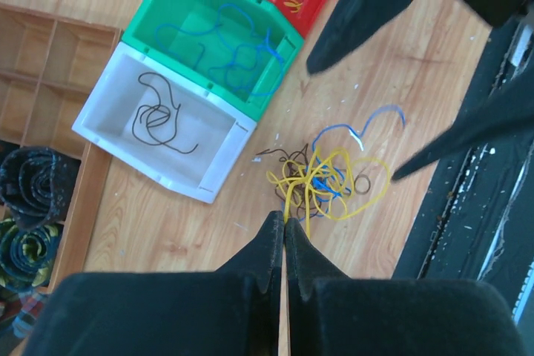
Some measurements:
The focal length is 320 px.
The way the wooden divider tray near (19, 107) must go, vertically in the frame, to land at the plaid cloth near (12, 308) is down.
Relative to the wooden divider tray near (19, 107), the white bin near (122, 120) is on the right in the image.
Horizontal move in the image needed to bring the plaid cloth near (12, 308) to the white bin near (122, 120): right.
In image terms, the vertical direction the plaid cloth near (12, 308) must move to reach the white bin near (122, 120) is up.
